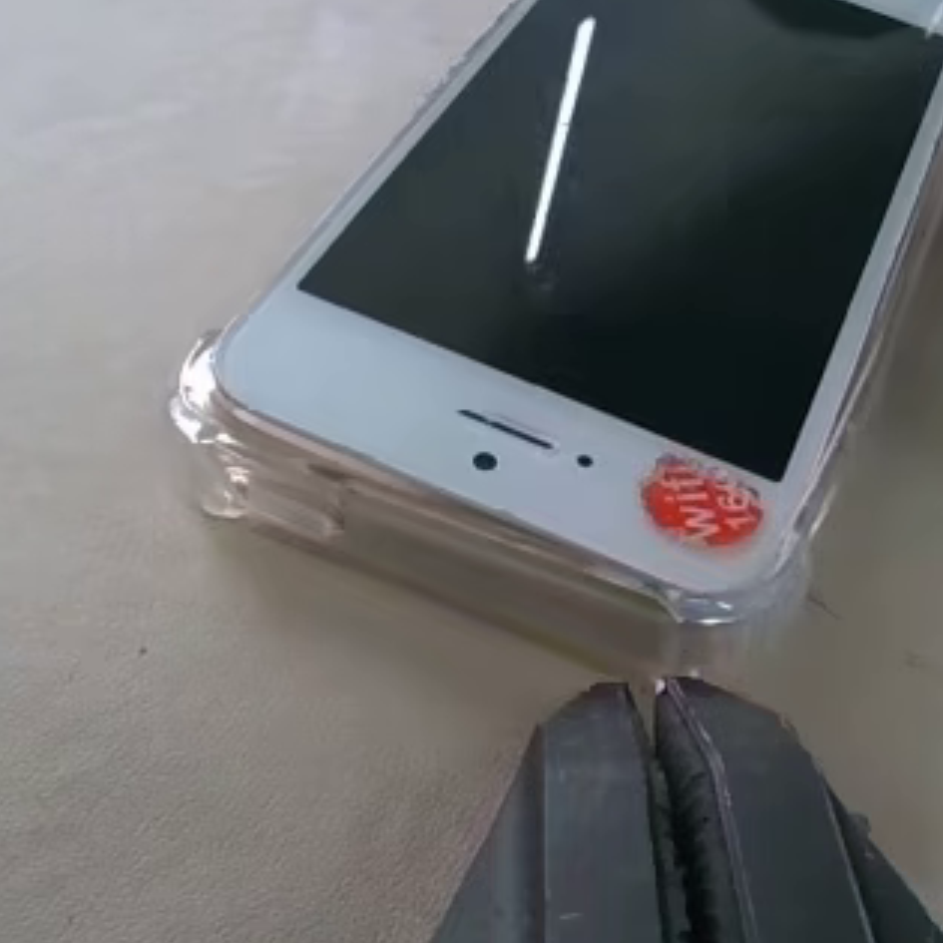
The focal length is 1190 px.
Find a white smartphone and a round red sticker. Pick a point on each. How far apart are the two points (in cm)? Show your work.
White smartphone: pixel (612, 393), depth: about 11.2 cm
Round red sticker: pixel (710, 513), depth: about 10.5 cm
Gap across the image: about 1.5 cm
Depth gap = 11.2 - 10.5 = 0.7 cm
Distance = sqrt(gap across the image^2 + depth gap^2) = sqrt(1.5^2 + 0.7^2) = 1.7 cm
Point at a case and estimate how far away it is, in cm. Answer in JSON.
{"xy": [258, 477], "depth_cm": 10.9}
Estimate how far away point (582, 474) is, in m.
0.11
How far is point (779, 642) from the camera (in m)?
0.11
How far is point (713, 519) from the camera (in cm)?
10.4
